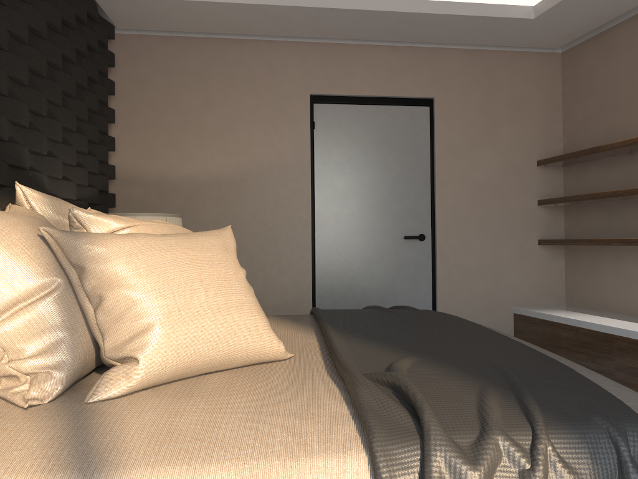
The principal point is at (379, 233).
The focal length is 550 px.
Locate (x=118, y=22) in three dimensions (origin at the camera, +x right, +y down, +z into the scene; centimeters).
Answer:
(-183, -149, 386)

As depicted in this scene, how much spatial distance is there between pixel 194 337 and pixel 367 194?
3202mm

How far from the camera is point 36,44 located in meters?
2.75

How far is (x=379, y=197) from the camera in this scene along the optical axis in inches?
173

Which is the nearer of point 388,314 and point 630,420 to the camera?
point 630,420

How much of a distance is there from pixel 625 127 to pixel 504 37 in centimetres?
114

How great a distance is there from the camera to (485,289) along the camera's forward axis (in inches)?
176

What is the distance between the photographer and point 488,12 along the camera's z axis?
384 centimetres

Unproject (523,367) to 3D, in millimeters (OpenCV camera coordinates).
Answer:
(360, 333, 1373)

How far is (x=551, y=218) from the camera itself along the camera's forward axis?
15.0 feet

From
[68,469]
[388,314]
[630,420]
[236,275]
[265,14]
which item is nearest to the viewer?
[68,469]

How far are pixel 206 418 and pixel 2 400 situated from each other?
1.49 ft

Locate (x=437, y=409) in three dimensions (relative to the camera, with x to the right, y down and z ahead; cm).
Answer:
(12, 35, 109)

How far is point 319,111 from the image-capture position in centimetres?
434

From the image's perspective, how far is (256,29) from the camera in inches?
159

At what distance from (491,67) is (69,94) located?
121 inches

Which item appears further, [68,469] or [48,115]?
[48,115]

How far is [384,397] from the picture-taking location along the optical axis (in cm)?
111

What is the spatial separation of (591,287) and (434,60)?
7.16ft

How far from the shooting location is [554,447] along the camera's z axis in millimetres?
1009

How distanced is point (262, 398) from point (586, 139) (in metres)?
3.83

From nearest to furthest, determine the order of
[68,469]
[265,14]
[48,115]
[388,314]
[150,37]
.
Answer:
1. [68,469]
2. [388,314]
3. [48,115]
4. [265,14]
5. [150,37]

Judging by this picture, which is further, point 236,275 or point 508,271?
point 508,271
